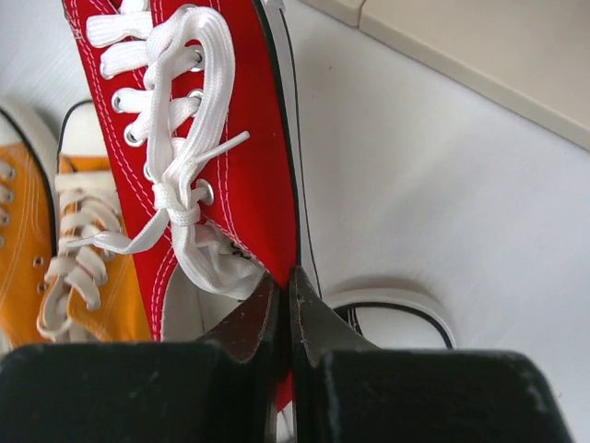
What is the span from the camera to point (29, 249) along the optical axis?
0.852ft

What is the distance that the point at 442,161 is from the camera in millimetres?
260

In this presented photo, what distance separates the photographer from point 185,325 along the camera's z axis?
146 millimetres

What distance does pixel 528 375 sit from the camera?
0.03 meters

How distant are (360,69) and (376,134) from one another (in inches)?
1.94

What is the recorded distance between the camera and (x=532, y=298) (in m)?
0.25

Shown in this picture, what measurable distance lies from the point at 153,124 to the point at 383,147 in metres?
0.18

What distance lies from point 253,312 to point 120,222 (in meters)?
0.19

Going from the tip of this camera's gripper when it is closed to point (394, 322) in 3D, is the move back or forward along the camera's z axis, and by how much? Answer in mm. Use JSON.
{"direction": "forward", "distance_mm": 82}

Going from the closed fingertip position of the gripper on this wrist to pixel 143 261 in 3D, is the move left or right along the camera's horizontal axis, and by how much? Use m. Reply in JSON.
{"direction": "left", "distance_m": 0.055}

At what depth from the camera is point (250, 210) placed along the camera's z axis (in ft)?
0.42

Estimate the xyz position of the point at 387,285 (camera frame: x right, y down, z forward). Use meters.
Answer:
(0.069, 0.045, 0.268)

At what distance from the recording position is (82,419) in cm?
2.9

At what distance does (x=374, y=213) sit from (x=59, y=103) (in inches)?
10.93

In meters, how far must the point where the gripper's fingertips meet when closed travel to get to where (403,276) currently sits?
0.15

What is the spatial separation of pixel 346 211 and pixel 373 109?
78mm

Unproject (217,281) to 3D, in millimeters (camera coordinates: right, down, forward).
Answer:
(-30, 22, 140)

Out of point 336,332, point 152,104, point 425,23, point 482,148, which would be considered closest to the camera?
point 336,332

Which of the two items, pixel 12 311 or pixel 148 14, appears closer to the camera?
pixel 148 14

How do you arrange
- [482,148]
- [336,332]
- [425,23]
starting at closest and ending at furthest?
[336,332]
[425,23]
[482,148]

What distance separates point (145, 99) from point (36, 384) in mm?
126

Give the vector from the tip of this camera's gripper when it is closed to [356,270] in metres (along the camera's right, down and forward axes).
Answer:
(0.050, 0.015, 0.122)

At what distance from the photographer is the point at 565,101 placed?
22.3 cm

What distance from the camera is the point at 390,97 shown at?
263 millimetres

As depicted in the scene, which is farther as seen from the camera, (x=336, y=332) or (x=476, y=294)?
(x=476, y=294)

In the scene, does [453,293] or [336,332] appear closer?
[336,332]

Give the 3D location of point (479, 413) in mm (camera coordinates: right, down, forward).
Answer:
(16, 16, 30)
